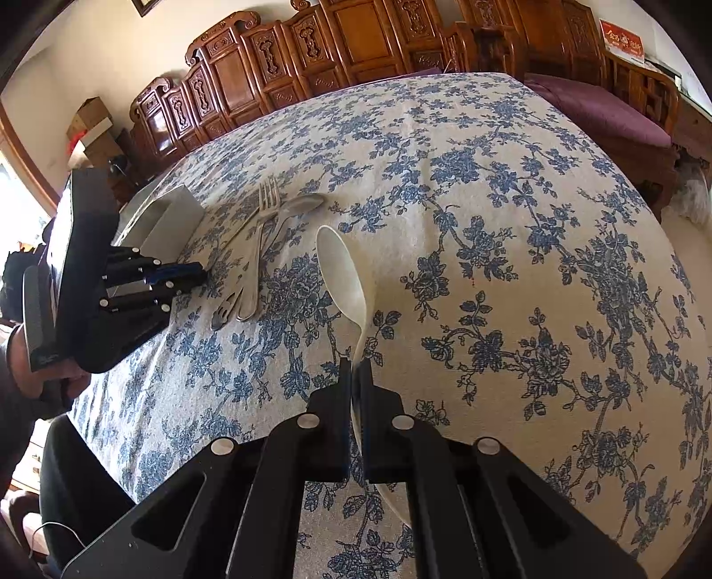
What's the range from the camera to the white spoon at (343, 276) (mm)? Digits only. 166
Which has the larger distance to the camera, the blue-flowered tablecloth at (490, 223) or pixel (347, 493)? blue-flowered tablecloth at (490, 223)
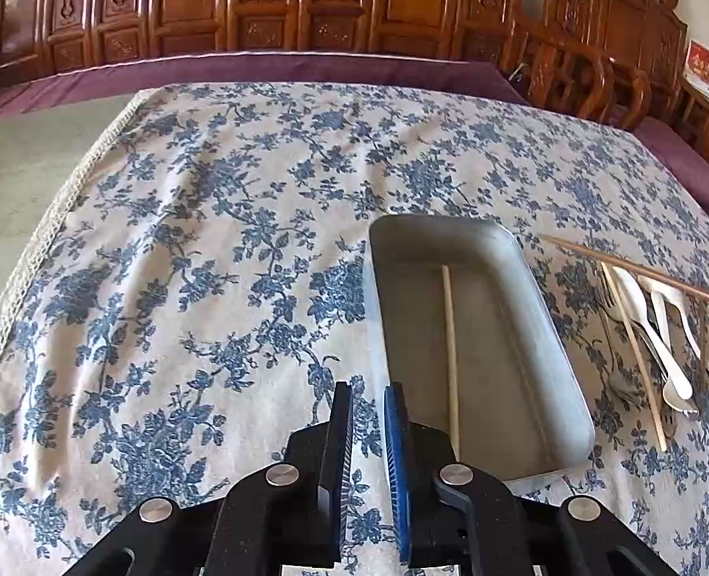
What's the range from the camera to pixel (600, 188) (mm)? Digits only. 508
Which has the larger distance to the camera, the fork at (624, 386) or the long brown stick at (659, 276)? long brown stick
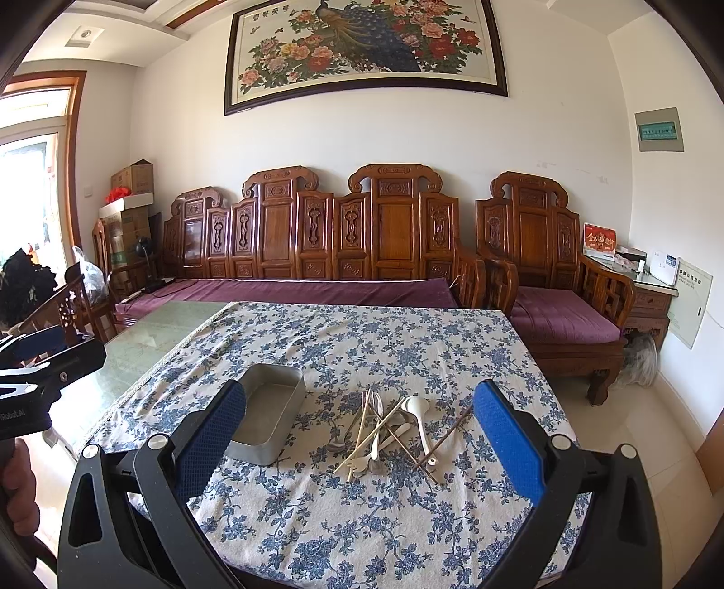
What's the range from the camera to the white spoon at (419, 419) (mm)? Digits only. 452
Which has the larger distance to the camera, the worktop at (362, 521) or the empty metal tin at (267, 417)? empty metal tin
